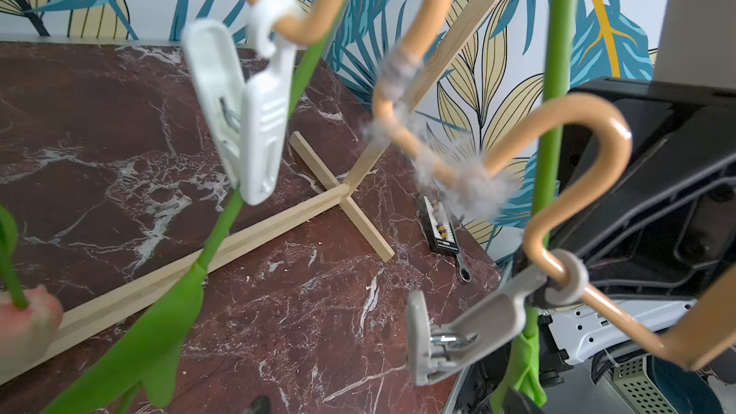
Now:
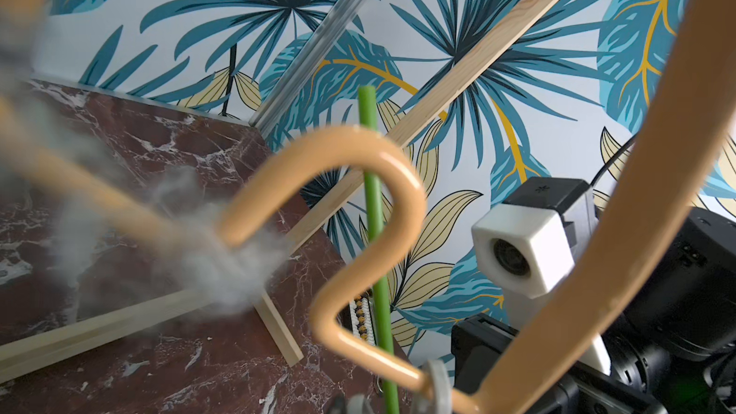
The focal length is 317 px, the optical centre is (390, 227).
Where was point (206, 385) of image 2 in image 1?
[326, 276]
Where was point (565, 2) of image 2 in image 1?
out of view
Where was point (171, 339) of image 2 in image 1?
[293, 245]
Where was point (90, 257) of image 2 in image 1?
[224, 188]
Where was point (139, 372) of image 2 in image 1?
[278, 268]
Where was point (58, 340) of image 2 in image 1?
[226, 246]
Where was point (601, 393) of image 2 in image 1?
moved
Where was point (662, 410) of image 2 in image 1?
moved
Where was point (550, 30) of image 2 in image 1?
out of view
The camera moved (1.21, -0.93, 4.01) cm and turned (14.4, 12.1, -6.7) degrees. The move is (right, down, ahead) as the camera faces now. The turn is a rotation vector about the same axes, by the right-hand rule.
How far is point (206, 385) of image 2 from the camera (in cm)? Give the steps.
In image 1: (326, 276)
Lens distortion: small, but non-square pixels can throw off triangulation
Depth: about 37.2 cm
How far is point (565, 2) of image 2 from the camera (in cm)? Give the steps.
In image 1: out of view, so can't triangulate
Depth: about 57.6 cm
